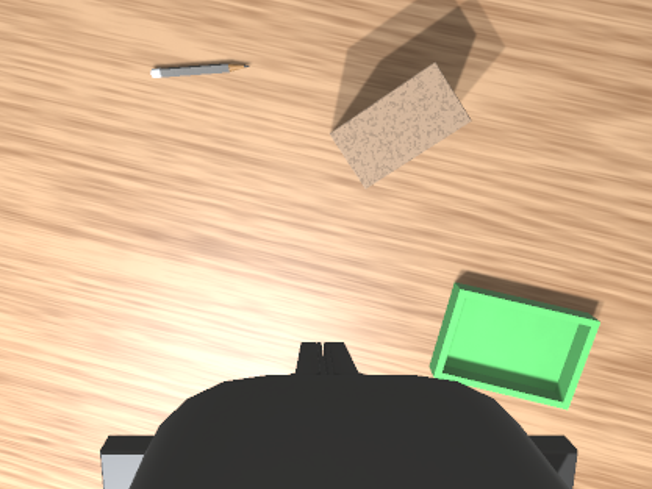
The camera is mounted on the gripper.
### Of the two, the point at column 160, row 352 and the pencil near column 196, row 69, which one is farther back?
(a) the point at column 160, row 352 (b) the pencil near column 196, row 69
a

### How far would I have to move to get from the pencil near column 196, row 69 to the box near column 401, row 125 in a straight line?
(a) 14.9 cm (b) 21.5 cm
b

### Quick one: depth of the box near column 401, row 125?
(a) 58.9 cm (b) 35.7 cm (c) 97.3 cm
b

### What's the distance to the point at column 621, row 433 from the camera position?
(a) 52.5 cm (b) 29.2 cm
a

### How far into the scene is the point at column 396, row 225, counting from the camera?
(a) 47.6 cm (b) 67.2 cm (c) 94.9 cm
a

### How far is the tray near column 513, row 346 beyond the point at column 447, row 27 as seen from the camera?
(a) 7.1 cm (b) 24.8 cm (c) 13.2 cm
a

